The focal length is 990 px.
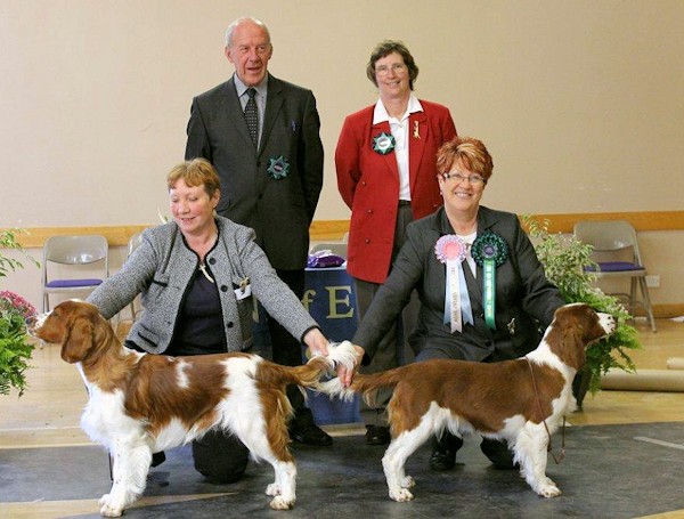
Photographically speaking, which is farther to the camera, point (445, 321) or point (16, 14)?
point (16, 14)

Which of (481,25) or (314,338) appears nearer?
(314,338)

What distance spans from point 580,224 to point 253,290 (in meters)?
5.39

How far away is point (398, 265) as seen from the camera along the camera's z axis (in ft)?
12.9

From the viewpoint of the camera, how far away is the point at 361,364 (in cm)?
370

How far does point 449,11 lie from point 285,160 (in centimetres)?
448

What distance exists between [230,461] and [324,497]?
0.42 metres

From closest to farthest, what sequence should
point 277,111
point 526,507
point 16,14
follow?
point 526,507
point 277,111
point 16,14

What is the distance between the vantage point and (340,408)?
4844 millimetres

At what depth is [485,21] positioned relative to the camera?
850 cm

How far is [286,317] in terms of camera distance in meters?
3.61

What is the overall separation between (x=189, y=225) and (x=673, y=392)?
309cm

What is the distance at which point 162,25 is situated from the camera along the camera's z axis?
323 inches

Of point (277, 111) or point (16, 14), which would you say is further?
point (16, 14)

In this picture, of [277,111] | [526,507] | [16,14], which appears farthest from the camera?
[16,14]

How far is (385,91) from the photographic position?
447 cm

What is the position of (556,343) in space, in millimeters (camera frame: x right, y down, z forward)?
(760, 298, 3500)

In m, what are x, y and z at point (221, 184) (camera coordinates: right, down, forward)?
(-0.54, -0.34, 4.48)

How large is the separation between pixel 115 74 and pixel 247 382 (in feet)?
18.0

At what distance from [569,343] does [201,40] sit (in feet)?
18.2

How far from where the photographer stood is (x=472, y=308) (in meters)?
3.84

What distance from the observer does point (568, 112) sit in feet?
28.3

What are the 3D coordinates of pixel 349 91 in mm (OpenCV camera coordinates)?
(63, -1425, 8414)
